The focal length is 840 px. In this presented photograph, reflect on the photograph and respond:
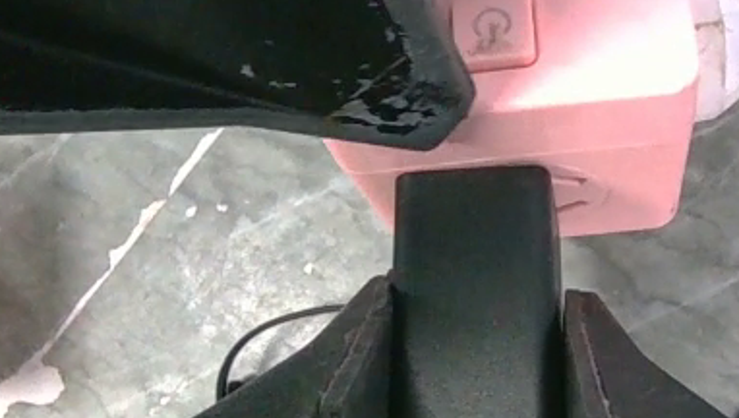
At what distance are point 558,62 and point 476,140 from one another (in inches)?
0.67

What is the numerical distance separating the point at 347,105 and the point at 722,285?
0.116 metres

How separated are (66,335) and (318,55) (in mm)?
169

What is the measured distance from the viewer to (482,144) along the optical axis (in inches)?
5.03

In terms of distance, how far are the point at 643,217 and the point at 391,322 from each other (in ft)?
0.183

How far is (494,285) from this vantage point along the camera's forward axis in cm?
12.7

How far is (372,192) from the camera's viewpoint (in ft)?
0.481

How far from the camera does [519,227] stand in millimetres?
129

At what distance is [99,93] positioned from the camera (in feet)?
0.326

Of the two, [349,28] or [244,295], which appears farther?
[244,295]

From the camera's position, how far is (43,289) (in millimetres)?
249

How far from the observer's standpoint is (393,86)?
0.109 m

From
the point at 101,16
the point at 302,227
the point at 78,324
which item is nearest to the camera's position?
the point at 101,16

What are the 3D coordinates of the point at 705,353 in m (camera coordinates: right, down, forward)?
(0.078, 0.034, 0.186)

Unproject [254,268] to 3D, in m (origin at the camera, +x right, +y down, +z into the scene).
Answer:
(-0.028, 0.015, 0.227)

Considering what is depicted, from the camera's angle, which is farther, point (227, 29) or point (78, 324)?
point (78, 324)

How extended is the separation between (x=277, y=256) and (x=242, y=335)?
0.023 m

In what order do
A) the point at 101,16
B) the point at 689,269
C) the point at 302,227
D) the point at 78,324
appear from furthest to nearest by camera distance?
1. the point at 78,324
2. the point at 302,227
3. the point at 689,269
4. the point at 101,16

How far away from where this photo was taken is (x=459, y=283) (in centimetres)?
12.9

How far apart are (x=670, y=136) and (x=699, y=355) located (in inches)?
3.24

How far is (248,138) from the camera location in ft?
0.749

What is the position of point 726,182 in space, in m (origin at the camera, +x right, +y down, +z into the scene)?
(0.083, -0.006, 0.185)
